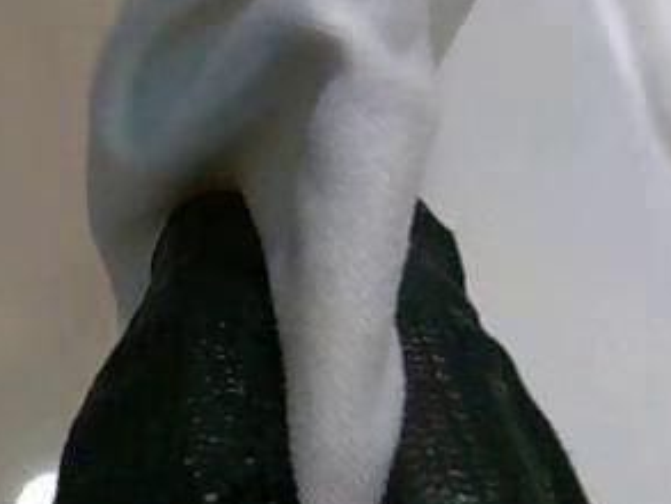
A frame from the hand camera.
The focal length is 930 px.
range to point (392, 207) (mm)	64
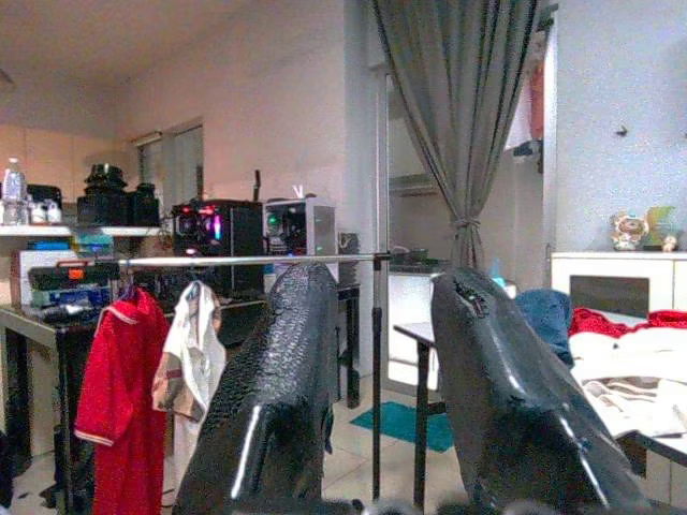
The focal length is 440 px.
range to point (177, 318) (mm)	1034
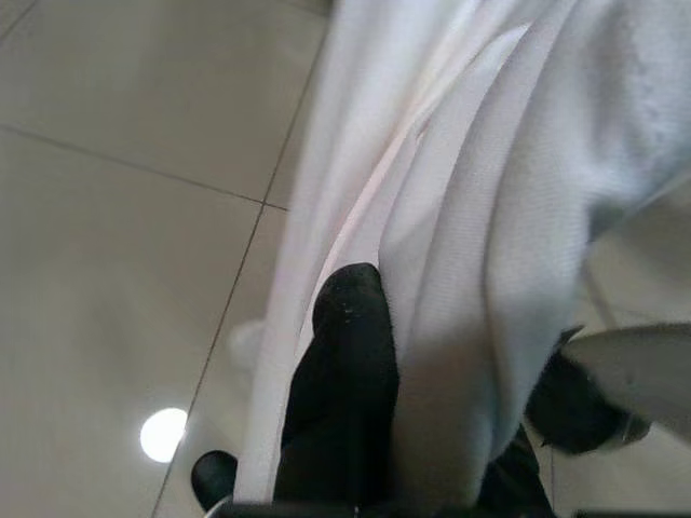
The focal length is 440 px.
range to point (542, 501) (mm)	77
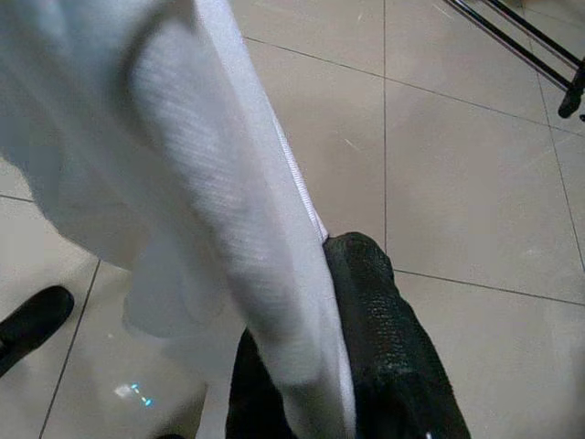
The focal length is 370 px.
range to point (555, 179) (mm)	1002
